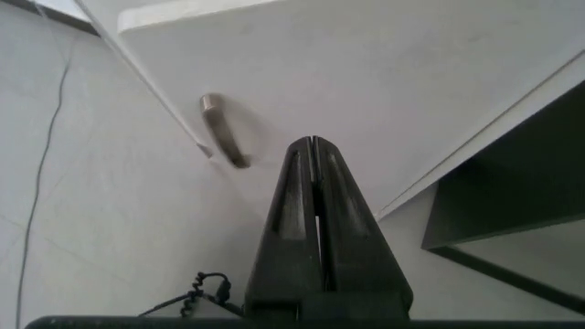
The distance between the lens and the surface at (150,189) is 100.9 cm.
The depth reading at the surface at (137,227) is 99.3 cm.
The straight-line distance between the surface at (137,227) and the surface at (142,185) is 14.1 cm.
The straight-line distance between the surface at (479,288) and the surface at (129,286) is 105.9 cm.
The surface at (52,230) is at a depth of 102.4 cm.
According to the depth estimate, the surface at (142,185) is 101.7 cm from the camera.
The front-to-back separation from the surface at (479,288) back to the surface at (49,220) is 19.7 cm.
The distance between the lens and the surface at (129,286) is 94.7 cm.
